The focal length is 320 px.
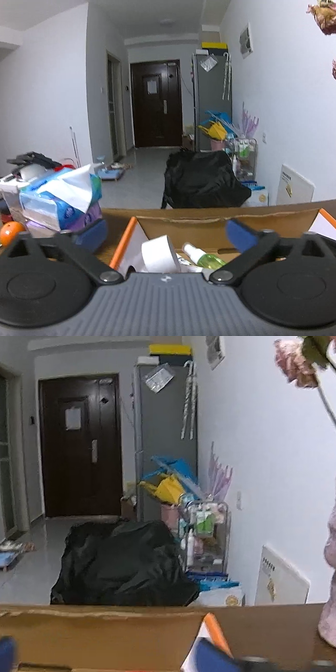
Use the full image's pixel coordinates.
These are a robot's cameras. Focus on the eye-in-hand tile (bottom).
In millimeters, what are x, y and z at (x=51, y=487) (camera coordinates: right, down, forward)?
(-1678, -278, 4448)

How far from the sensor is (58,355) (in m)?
4.13

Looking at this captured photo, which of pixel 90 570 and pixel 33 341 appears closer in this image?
pixel 90 570

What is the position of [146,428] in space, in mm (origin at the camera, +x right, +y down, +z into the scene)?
(-168, -677, 2806)

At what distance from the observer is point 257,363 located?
1.35m

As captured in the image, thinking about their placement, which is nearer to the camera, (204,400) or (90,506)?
(204,400)

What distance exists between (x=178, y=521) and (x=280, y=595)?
1095 millimetres

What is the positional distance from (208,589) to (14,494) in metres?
2.90

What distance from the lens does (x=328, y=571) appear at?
84.4cm

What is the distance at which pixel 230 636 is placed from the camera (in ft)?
1.21

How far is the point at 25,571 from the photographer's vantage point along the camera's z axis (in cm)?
244.1

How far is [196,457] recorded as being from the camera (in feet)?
9.52

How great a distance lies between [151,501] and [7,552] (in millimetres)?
1401

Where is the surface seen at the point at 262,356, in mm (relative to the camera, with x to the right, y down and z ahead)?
(441, -666, 1282)

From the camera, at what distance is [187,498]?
7.209 feet

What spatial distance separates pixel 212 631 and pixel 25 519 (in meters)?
3.83

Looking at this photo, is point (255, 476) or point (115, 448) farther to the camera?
point (115, 448)

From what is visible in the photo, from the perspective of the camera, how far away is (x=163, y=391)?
2766 mm

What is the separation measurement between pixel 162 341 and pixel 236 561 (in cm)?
271.6

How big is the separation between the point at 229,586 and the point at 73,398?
145.28 inches

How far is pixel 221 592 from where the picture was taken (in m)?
1.56

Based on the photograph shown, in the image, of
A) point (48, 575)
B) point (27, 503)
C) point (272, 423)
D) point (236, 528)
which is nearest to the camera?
point (272, 423)

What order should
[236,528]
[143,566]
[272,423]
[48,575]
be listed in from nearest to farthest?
[272,423] < [143,566] < [236,528] < [48,575]
